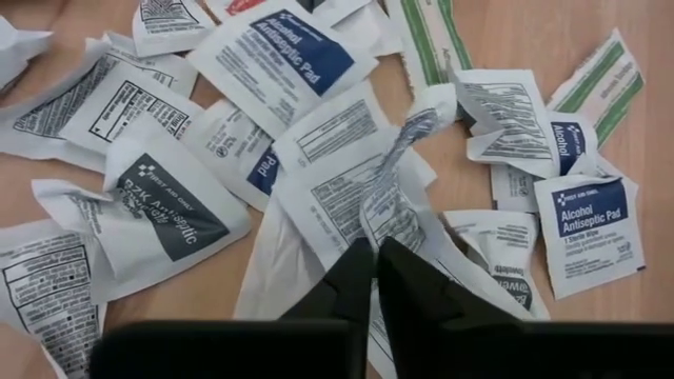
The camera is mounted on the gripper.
Q1. If I flick the white printed packet @ (164,205) sideways toward whichever left-or-right border of the image is closest, does it go left or right?
A1. left

Q2. Would the white printed packet @ (164,205) have a smaller row number than the small white packet @ (228,142) in an image array where row 0 is the top?
A2. no

